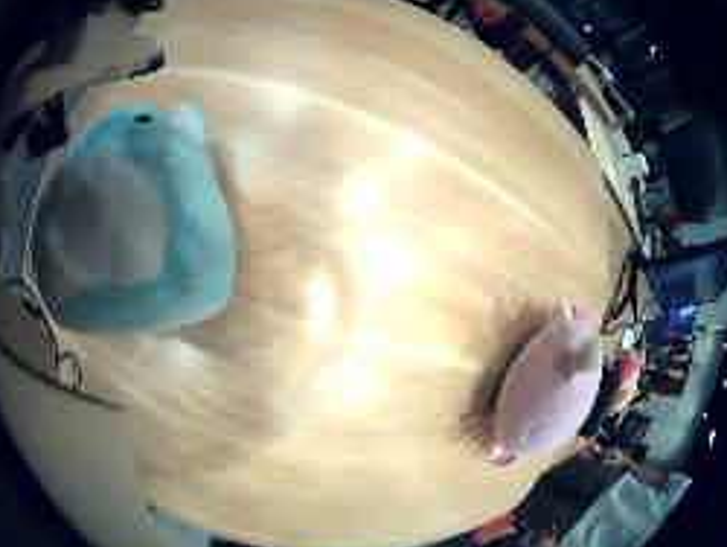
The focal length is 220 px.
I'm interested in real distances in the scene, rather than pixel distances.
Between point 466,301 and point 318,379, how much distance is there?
0.425 feet

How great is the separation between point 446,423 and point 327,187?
223 millimetres

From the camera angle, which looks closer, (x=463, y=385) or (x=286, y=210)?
(x=286, y=210)

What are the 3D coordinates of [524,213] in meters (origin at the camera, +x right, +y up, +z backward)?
(0.171, 0.059, -0.193)

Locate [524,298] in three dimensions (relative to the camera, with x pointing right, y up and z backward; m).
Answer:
(0.164, -0.029, -0.193)

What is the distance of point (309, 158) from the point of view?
0.459 ft

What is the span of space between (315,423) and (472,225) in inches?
7.91

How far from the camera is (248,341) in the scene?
0.133 meters

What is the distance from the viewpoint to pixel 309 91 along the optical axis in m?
0.137

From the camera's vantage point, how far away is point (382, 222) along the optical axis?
0.505 ft

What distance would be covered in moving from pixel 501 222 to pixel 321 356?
194 mm

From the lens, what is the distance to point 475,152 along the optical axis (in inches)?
6.92

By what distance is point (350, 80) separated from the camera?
14.5 cm

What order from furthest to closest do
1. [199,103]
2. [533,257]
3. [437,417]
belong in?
[533,257] → [437,417] → [199,103]

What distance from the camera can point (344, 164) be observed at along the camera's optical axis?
14.6 cm

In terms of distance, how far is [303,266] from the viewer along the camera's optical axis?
0.463 feet

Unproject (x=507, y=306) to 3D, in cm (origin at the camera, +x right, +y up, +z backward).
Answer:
(13.6, -3.5, -18.6)

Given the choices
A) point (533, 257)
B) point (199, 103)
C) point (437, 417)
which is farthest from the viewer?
point (533, 257)

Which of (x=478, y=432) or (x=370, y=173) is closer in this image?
(x=370, y=173)

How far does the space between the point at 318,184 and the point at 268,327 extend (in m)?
0.101

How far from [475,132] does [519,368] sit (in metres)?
0.226

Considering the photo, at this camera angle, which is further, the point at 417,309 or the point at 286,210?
the point at 417,309

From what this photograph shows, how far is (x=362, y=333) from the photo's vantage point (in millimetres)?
152
